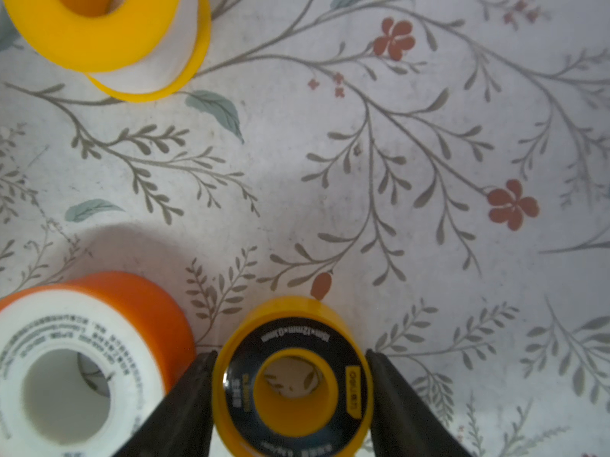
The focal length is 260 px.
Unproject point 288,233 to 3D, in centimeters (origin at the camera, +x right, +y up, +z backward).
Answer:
(-0.7, -0.2, -10.5)

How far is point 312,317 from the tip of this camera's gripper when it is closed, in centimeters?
2.8

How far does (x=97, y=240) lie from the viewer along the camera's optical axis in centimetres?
10.2

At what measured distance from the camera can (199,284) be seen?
104mm

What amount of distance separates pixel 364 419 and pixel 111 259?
0.110 m

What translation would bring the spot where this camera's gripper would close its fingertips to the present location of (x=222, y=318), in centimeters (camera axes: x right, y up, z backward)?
(-2.9, 1.4, -0.9)

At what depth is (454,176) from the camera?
0.105 meters

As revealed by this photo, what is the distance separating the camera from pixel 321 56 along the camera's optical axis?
0.101 meters

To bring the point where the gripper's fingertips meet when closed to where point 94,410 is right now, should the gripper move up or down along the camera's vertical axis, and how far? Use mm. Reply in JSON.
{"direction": "down", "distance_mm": 19}

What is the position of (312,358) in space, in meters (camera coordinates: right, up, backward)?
(0.002, -0.038, -0.082)

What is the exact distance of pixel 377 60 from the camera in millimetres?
102

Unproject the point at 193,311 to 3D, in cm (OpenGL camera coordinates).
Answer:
(-4.7, -3.2, -10.5)

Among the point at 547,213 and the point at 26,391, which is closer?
the point at 26,391

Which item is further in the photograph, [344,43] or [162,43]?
[344,43]

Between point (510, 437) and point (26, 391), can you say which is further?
point (510, 437)

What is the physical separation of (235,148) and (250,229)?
1.23 inches

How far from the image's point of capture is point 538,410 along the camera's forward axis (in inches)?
4.38

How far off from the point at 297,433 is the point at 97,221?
10.7 cm

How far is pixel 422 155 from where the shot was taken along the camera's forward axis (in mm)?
105

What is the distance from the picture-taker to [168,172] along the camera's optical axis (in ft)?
0.333

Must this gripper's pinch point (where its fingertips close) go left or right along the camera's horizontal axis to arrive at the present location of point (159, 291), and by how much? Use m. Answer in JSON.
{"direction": "left", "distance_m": 0.054}

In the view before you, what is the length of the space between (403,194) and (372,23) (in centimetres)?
6.4

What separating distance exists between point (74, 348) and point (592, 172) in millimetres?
199

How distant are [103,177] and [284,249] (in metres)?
0.080

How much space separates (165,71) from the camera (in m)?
0.087
